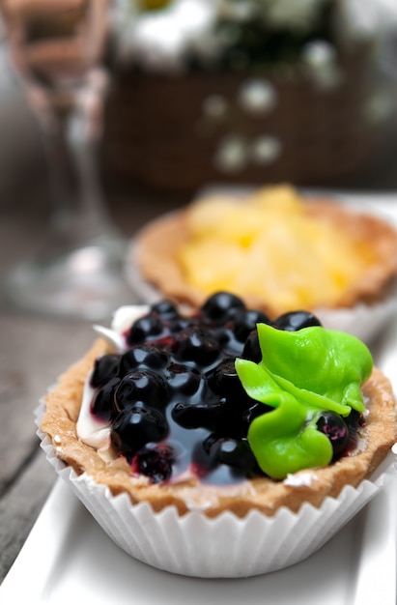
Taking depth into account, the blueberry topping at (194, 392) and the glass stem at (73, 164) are 7.0 inches apart.
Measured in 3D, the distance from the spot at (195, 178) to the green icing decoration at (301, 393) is 8.1 inches.
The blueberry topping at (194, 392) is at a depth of 9.9 inches.
